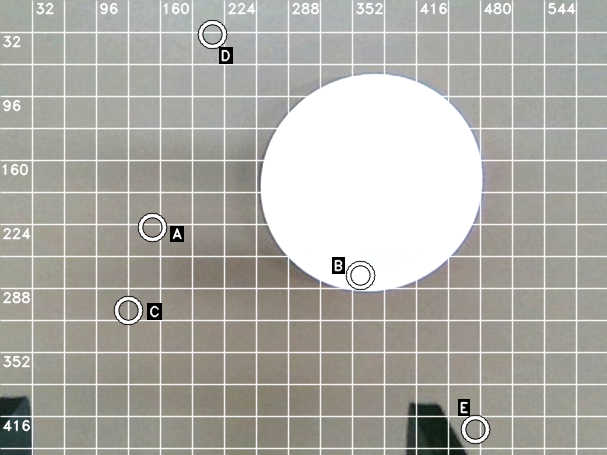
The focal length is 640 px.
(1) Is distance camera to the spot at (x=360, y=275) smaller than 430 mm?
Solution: Nope.
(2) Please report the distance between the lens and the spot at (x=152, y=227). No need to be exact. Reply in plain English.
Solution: About 554 mm from the camera.
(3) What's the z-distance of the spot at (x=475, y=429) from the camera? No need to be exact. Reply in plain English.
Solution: About 622 mm from the camera.
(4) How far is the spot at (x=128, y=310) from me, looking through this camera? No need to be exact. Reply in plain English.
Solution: It's roughly 572 mm from the lens.
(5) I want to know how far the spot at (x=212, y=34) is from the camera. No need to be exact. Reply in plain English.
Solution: Somewhere near 514 mm.
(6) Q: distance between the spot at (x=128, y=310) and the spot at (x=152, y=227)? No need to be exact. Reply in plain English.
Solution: I get 80 mm.
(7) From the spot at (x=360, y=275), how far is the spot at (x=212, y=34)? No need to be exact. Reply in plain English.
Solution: Straight line: 240 mm.
